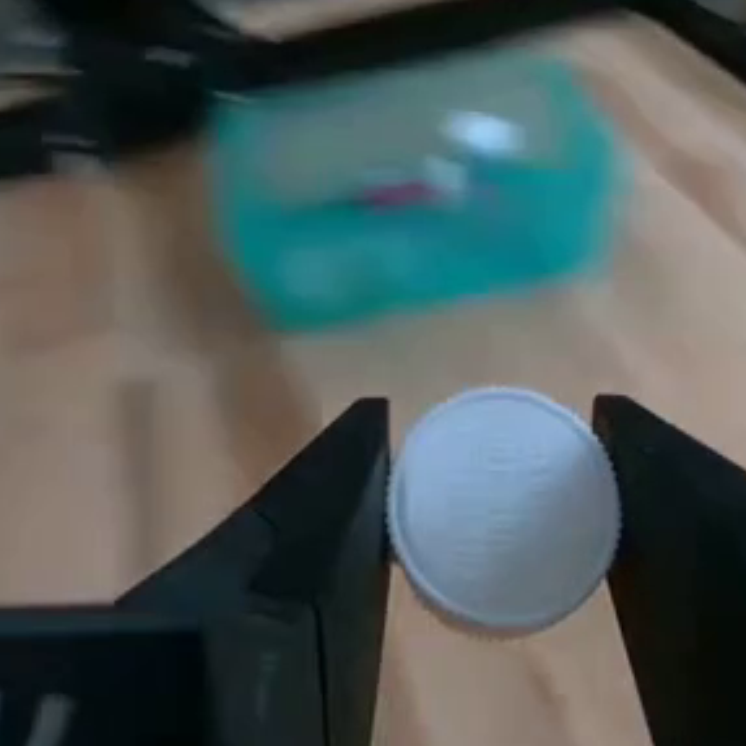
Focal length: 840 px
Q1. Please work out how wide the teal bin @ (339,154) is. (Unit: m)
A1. 0.177 metres

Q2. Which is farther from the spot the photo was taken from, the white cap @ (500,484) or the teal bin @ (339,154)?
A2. The teal bin

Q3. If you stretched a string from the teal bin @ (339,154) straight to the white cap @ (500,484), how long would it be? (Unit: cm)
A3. 37.6 centimetres

